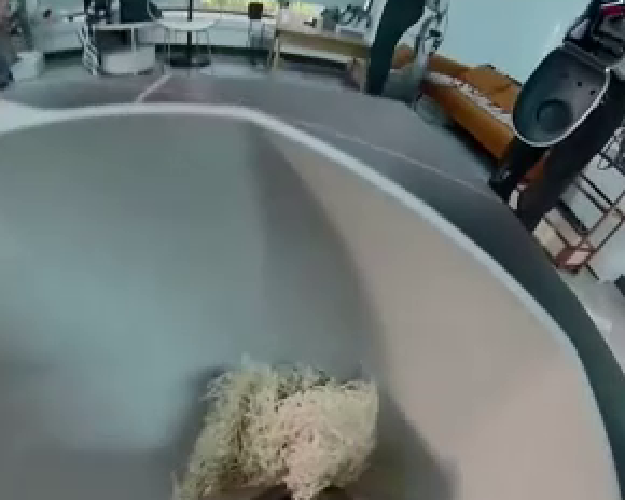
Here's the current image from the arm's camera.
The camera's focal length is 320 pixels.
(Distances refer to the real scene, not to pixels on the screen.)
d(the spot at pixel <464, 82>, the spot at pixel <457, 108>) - 0.44 metres
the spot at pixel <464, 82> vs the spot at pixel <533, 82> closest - the spot at pixel <533, 82>
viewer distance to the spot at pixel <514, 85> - 2.61 metres
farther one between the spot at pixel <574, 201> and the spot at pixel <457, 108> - the spot at pixel <457, 108>
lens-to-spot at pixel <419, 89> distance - 3.08 metres
